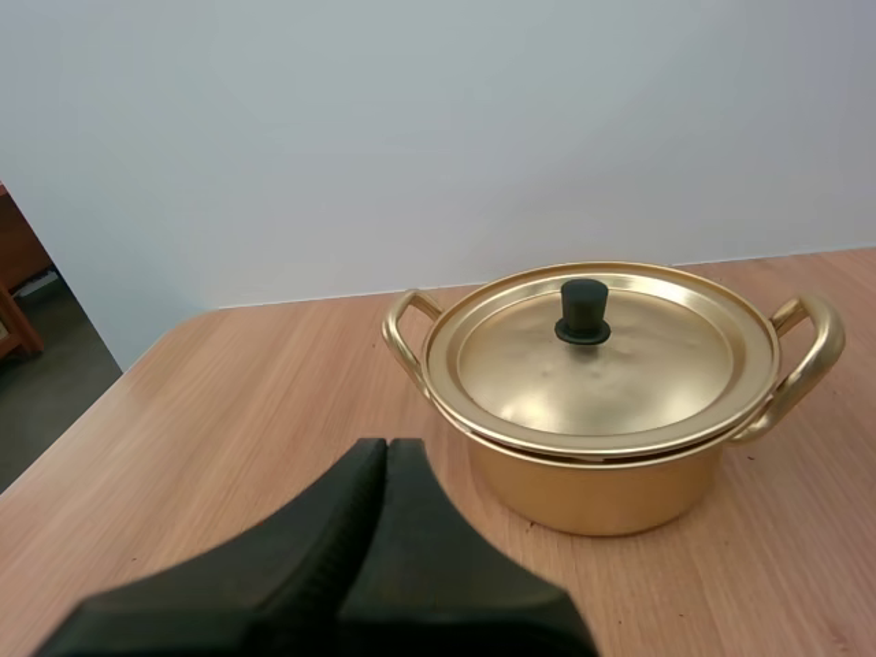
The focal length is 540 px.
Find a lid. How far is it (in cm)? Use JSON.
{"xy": [545, 375], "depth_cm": 24.5}
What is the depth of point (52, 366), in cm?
178.2
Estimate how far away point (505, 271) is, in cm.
49.0
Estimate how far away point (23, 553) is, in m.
0.299
